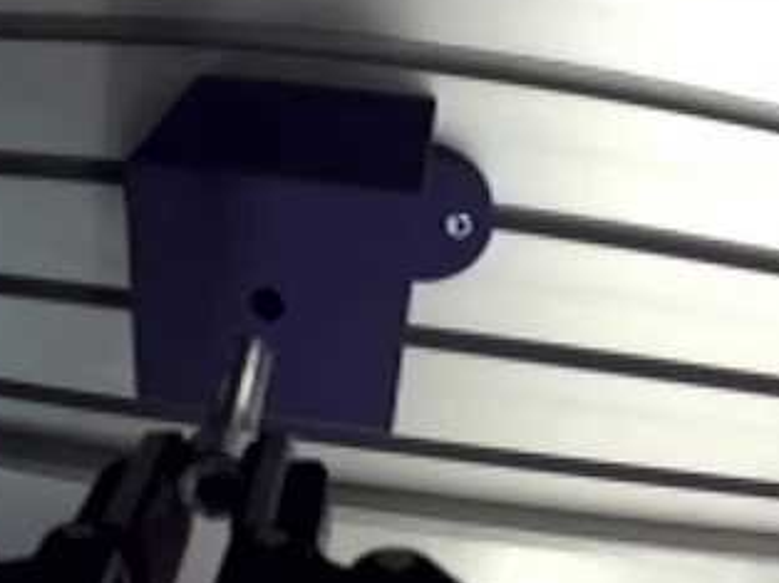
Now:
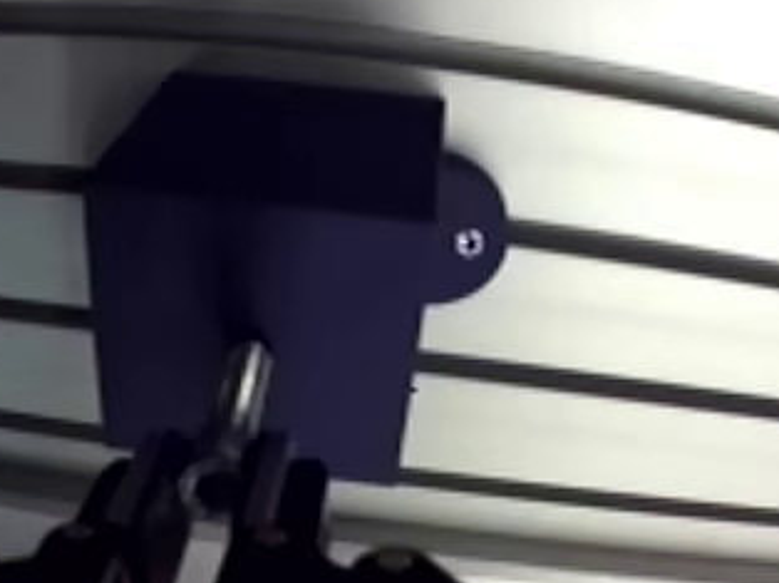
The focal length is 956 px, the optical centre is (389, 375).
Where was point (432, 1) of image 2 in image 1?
[427, 12]
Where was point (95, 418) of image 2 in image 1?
[131, 392]
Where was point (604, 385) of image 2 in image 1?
[589, 360]
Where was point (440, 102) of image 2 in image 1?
[431, 101]
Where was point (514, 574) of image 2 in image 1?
[505, 539]
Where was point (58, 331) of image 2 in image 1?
[98, 311]
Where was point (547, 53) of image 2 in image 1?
[530, 58]
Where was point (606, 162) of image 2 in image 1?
[584, 154]
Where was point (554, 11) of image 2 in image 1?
[535, 21]
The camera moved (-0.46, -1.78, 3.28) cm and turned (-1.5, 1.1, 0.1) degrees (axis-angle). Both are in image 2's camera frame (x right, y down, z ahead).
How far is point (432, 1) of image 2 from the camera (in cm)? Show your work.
Same point in image 1: (427, 12)
Lens distortion: too large to triangulate
Estimated depth ≈ 22.8 cm
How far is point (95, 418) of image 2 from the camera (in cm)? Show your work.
Same point in image 1: (131, 392)
Lens distortion: too large to triangulate
Estimated depth ≈ 32.1 cm
